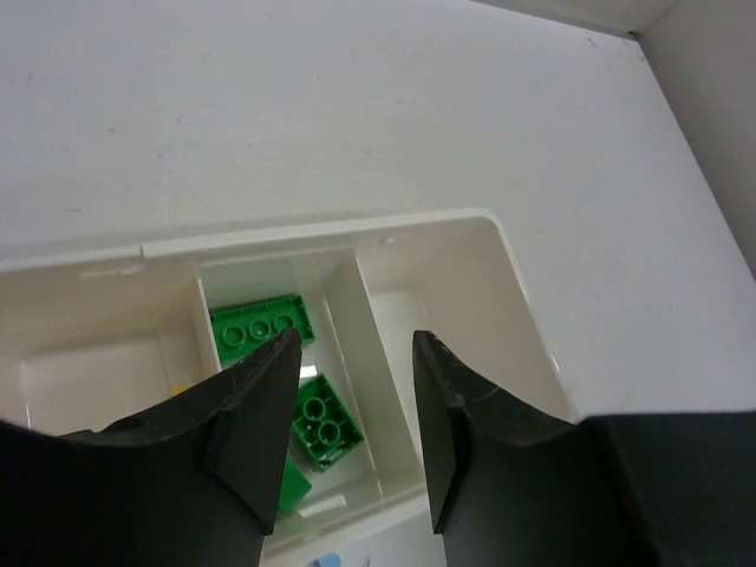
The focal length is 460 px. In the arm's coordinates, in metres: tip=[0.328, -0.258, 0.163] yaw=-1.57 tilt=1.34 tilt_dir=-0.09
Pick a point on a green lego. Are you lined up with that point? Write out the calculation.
Green lego: pixel (326, 431)
Where the gripper would land, going straight down: (274, 416)
Error right in the picture ≈ 0.028 m
Error up in the picture ≈ -0.009 m
Picture right, in the arm's axes = (cos(yaw), sin(yaw)) = (cos(-1.57), sin(-1.57)) = (0.001, -1.000)
Picture up, in the arm's axes = (-sin(yaw), cos(yaw)) = (1.000, 0.001)
Move = error right × picture right + error up × picture up = 0.028 × (0.001, -1.000) + (-0.009) × (1.000, 0.001) = (-0.009, -0.028) m
Goal = tip + move = (0.328, -0.258) + (-0.009, -0.028) = (0.319, -0.286) m
Length of the move = √((-0.009)² + (-0.028)²) = 0.029 m
Lined up (within 0.02 m)? 0.029 ≥ 0.02, so no
